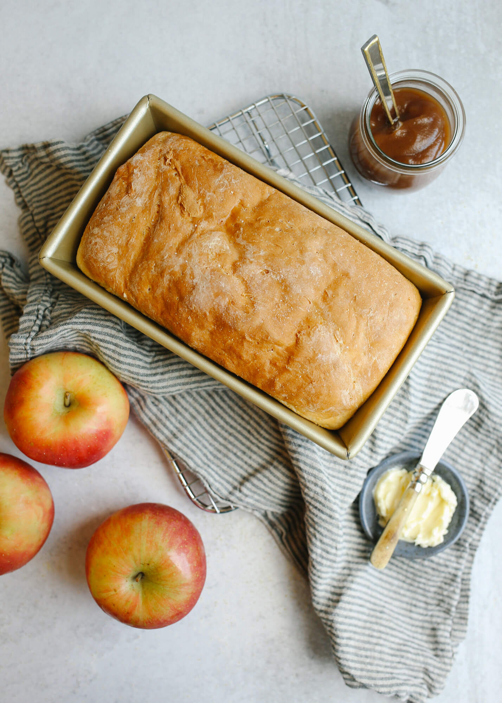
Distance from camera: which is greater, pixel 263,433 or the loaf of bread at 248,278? pixel 263,433
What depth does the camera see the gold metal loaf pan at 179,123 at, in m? 0.375 m
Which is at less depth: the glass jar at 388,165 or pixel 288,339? pixel 288,339
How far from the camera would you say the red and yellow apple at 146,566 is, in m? 0.395 m
